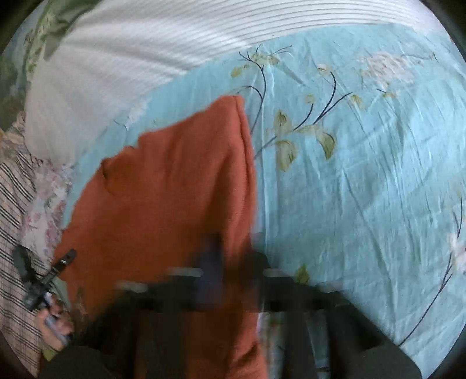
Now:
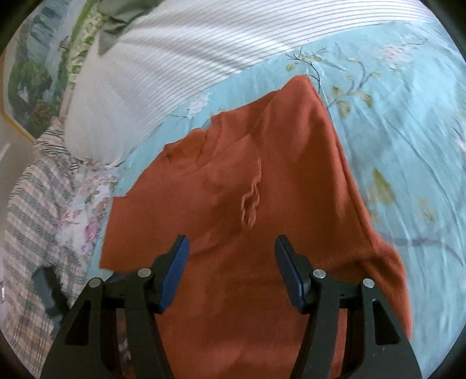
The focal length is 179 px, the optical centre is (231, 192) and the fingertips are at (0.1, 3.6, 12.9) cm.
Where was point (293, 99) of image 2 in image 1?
[207, 134]
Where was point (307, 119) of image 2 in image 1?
[215, 172]
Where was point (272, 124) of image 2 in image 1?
[181, 165]
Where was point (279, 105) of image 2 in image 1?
[191, 140]
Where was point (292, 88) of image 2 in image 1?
[212, 116]
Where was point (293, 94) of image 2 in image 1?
[210, 126]
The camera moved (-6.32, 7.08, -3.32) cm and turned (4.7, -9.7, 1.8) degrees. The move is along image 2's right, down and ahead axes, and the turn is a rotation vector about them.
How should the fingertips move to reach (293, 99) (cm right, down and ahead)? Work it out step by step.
Same point in image 1: (207, 134)
Lens distortion: too large to triangulate
Depth by eye ≈ 17.0 cm
Right of the camera ≈ 6.8 cm
Down from the camera ≈ -10.2 cm
Offset = (right, down, depth) - fingertips = (6.8, -10.2, 17.0) - (0.1, 3.6, 12.9) = (6.7, -13.8, 4.1) cm
Would the fingertips close on that exact spot? no
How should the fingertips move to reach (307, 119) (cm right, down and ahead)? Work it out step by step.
Same point in image 1: (215, 172)
Lens distortion: too large to triangulate
Depth by eye ≈ 15.8 cm
Right of the camera ≈ 7.7 cm
Down from the camera ≈ -7.4 cm
Offset = (right, down, depth) - fingertips = (7.7, -7.4, 15.8) - (0.1, 3.6, 12.9) = (7.6, -11.0, 2.9) cm
Would the fingertips close on that exact spot? no
